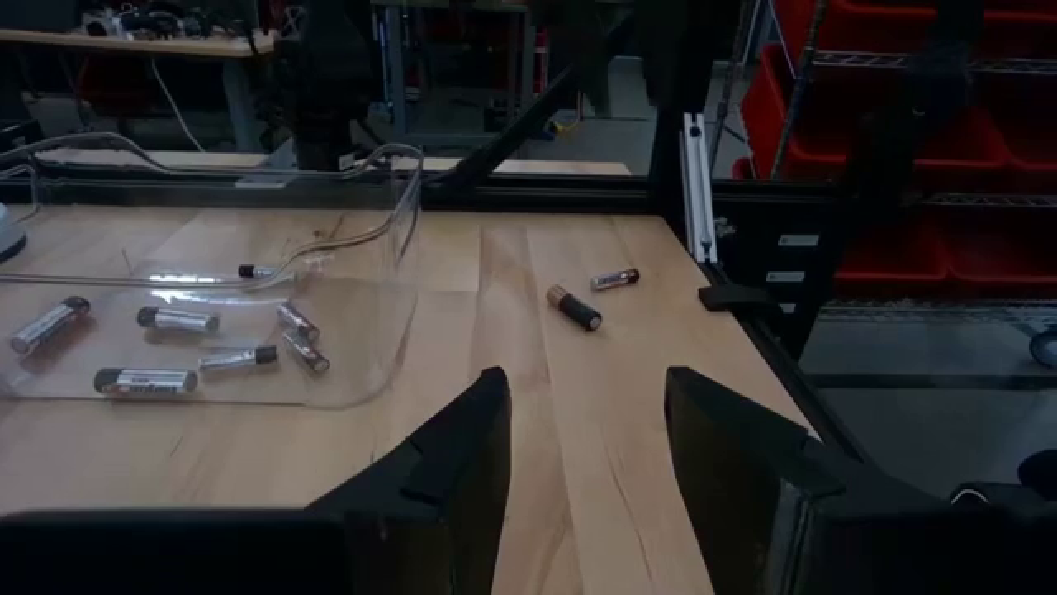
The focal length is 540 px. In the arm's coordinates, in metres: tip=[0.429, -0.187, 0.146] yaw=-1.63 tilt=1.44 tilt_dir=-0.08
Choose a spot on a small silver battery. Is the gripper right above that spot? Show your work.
Small silver battery: pixel (119, 380)
Going straight down, the gripper lands: below the picture
Error right in the picture ≈ -0.239 m
Error up in the picture ≈ 0.165 m
Picture right, in the arm's axes = (cos(yaw), sin(yaw)) = (cos(-1.63), sin(-1.63)) = (-0.059, -0.998)
Picture up, in the arm's axes = (-sin(yaw), cos(yaw)) = (0.998, -0.059)
Move = error right × picture right + error up × picture up = -0.239 × (-0.059, -0.998) + 0.165 × (0.998, -0.059) = (0.179, 0.229) m
Goal = tip + move = (0.429, -0.187) + (0.179, 0.229) = (0.608, 0.042) m
Length of the move = √(0.179² + 0.229²) = 0.291 m
Lined up (within 0.02 m)? 0.291 ≥ 0.02, so no
